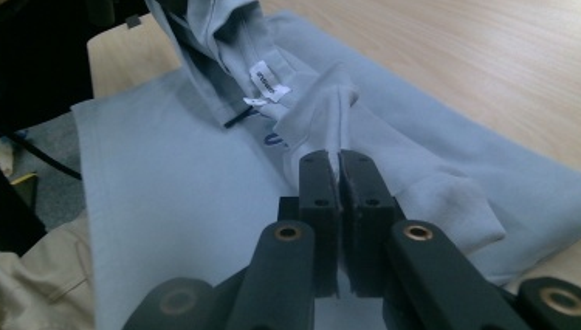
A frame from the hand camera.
> Work out how far the point at (16, 103) is from the camera's viewpoint. Round it.
54in.
> Find the distance between the point at (16, 103) and the point at (120, 244). Round it.
61in.
> How far from the point at (191, 2) is the point at (56, 200)? Round it.
55in.
